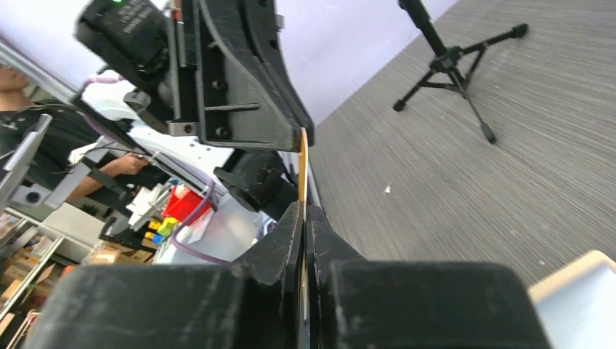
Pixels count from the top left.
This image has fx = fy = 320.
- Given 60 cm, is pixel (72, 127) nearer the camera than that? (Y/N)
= N
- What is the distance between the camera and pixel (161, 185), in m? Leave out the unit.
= 1.379
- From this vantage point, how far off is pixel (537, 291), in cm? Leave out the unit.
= 23.2
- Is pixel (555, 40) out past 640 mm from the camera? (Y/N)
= N
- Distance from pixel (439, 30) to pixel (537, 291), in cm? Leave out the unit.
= 50.5
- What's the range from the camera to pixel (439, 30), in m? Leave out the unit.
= 0.582
